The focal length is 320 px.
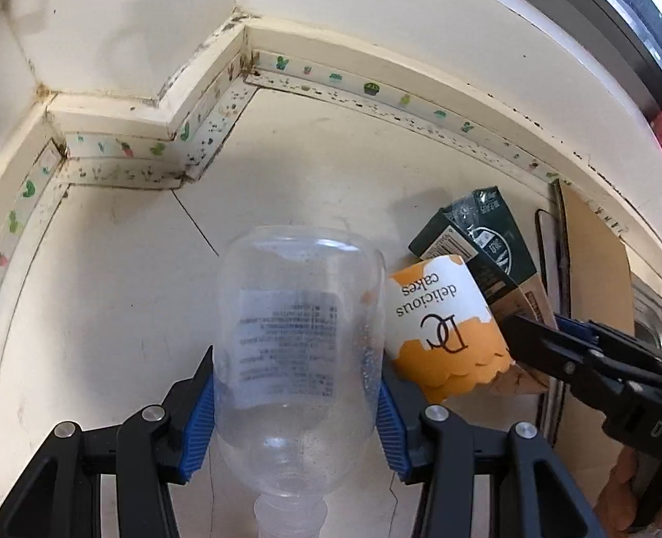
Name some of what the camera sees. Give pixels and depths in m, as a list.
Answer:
- cream desk [110, 274]: 0.137 m

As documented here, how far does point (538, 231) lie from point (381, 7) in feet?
0.695

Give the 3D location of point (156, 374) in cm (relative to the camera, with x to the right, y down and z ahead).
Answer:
(-8.3, 5.2, 12.9)

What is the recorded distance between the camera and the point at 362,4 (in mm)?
165

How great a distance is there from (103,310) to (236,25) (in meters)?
0.208

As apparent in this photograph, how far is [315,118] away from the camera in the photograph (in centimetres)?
19.9

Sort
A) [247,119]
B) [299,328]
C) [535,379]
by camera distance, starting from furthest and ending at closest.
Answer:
[247,119] > [535,379] > [299,328]

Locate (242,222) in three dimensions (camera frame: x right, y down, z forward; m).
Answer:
(-0.047, -0.025, 0.163)

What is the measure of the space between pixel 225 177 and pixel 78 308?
0.113 metres

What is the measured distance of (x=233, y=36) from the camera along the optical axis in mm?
168

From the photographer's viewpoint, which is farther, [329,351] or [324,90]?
[324,90]

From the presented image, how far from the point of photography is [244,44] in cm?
18.2

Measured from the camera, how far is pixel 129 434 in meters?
0.060

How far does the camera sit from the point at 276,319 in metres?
0.089

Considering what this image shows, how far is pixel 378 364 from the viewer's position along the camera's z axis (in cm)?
9.5

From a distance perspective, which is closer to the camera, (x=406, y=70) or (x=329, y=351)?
(x=329, y=351)

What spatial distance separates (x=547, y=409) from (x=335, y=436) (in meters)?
0.181

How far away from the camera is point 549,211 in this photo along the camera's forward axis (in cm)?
23.4
